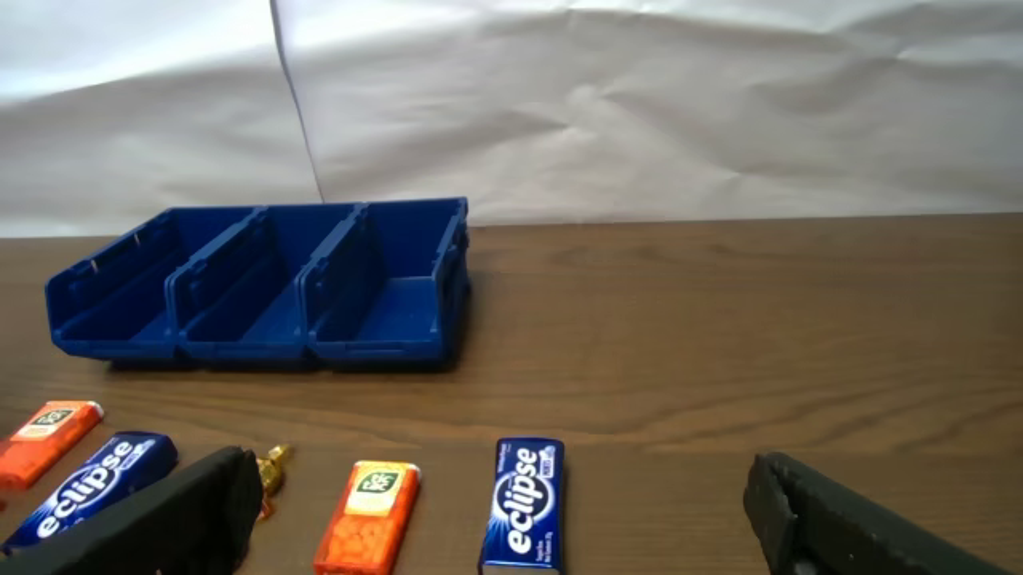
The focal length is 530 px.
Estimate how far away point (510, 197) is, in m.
0.569
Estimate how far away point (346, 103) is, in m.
0.530
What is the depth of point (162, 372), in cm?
41.5
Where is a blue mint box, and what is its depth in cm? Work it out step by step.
Location: (523, 527)
Endpoints: (491, 506), (561, 506)
Apparent size = 561 - 491 = 70 px
Actual size: about 3.4 cm
Distance = focal length * actual size / apparent size = 530 * 3.4 / 70 = 25.7 cm
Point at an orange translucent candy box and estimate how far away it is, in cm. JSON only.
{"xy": [360, 543], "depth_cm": 25.5}
